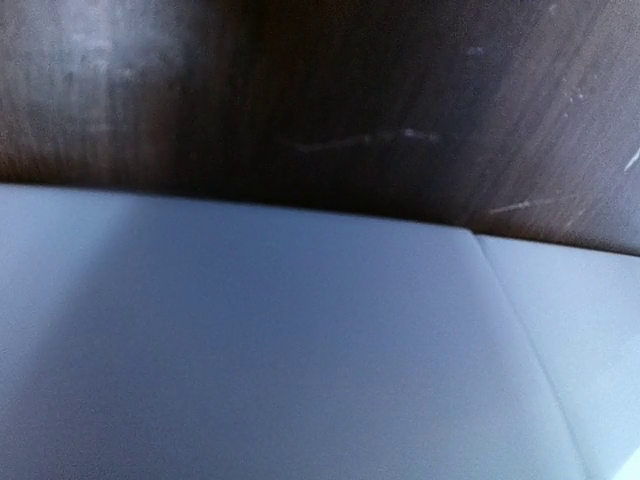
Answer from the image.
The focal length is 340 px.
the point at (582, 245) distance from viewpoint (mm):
63
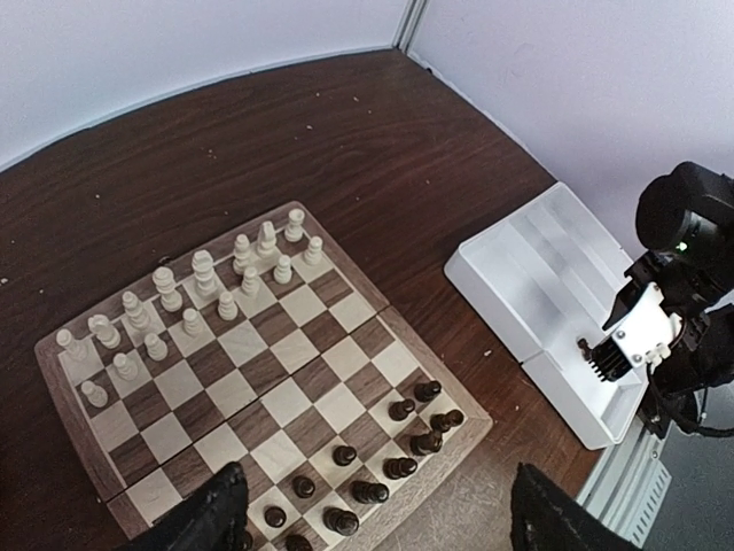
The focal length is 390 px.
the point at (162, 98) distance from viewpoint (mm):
447
